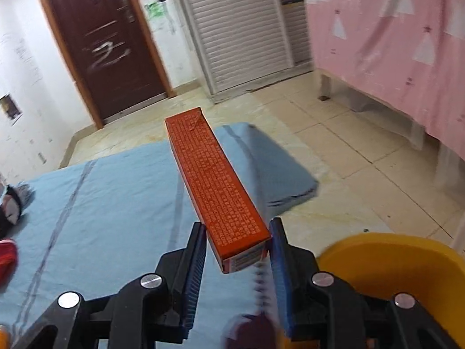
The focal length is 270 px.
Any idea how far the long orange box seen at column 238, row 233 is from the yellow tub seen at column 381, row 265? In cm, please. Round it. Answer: Looks like 29 cm.
